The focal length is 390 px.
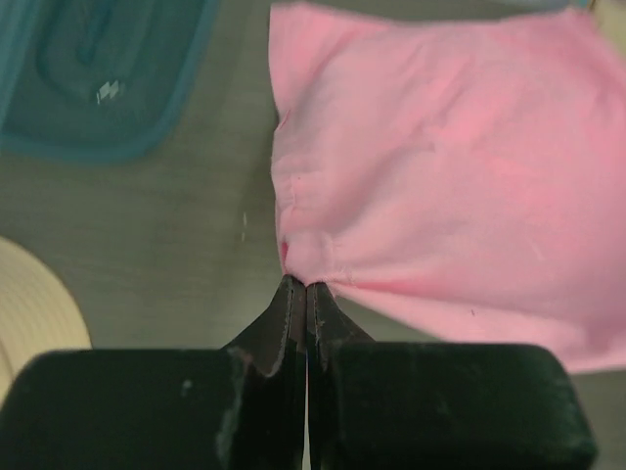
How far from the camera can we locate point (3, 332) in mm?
312

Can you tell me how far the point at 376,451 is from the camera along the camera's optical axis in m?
0.029

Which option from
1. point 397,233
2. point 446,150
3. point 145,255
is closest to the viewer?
point 397,233

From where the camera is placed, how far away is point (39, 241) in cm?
35.3

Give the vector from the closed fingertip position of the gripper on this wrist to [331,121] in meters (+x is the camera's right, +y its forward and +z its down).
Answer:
(0.018, 0.175, -0.116)

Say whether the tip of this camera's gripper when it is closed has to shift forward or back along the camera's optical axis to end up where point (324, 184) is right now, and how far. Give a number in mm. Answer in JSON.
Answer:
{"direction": "forward", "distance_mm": 145}

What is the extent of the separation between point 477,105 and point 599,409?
369 millimetres

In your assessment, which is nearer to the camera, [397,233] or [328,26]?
[397,233]

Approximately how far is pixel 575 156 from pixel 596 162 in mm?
23

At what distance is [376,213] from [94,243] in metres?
0.266

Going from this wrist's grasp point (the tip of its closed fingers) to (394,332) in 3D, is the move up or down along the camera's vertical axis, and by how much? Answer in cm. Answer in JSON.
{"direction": "down", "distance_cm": 8.1}

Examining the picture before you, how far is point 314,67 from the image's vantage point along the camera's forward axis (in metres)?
0.381

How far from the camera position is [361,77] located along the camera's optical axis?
355mm

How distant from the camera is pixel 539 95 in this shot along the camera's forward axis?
0.382m

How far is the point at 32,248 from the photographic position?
351mm

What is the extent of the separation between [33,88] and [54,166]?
0.280 ft

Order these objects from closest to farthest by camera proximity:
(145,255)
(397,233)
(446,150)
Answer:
(397,233) → (446,150) → (145,255)

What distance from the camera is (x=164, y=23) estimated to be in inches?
16.42

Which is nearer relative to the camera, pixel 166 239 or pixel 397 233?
pixel 397 233

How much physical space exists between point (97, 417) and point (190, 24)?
0.478m

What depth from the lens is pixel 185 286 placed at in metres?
0.371

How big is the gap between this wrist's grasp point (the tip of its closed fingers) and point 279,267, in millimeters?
246

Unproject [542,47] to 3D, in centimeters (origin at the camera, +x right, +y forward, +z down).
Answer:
(24.4, 40.6, -20.3)

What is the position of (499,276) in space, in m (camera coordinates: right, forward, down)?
(0.153, 0.316, 0.033)

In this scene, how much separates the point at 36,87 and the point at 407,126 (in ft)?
1.202

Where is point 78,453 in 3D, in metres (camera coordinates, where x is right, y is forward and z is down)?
(-0.018, 0.029, 0.017)
